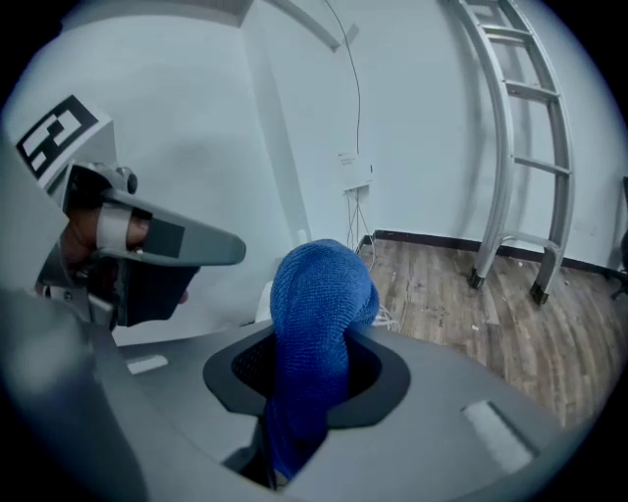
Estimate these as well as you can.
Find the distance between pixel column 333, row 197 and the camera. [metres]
0.679 m.
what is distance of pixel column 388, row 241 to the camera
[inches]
44.6 in.
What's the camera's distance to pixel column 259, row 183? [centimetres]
47.7 cm.
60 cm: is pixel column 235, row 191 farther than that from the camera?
No.
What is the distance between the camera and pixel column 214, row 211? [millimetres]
375 mm.
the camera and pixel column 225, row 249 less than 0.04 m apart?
No.
